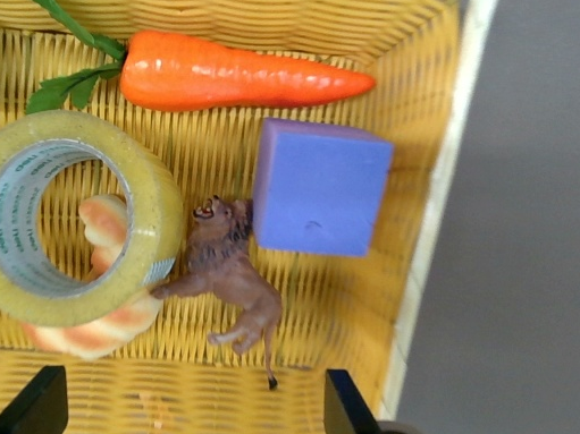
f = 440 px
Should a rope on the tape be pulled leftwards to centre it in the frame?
no
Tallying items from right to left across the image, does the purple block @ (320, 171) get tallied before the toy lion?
yes
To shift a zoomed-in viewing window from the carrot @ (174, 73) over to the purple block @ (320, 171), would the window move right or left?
right
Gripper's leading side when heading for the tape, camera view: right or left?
left
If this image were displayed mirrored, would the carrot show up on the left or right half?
right
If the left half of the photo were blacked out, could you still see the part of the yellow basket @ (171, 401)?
no
